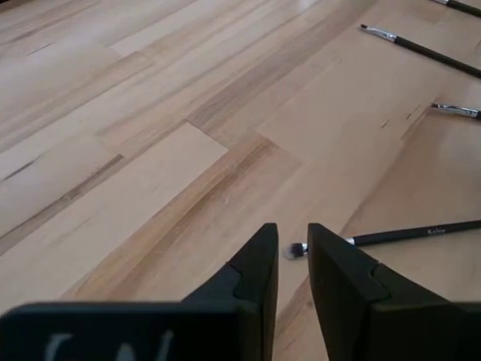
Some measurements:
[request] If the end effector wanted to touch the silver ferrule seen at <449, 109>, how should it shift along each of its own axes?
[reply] 13.7 cm right / 2.3 cm up / 16.7 cm forward
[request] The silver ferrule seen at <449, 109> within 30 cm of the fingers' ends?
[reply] yes
